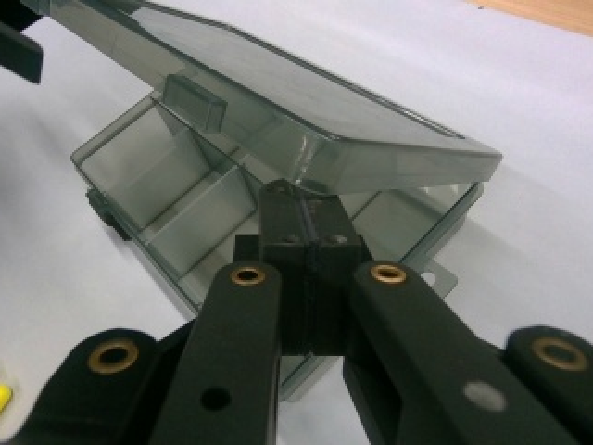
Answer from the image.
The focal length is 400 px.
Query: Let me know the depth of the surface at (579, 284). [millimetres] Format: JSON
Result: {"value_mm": 191}
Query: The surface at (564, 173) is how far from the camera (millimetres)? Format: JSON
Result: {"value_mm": 221}
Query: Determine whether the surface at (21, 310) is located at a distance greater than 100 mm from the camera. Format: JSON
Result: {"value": true}
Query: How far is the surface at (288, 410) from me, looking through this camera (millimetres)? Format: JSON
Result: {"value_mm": 184}
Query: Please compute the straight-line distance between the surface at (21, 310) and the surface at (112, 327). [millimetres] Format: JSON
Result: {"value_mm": 70}
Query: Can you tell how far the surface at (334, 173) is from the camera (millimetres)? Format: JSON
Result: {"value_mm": 95}
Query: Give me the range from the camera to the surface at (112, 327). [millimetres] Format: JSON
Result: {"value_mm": 221}
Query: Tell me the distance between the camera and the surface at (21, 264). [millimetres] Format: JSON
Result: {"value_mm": 258}
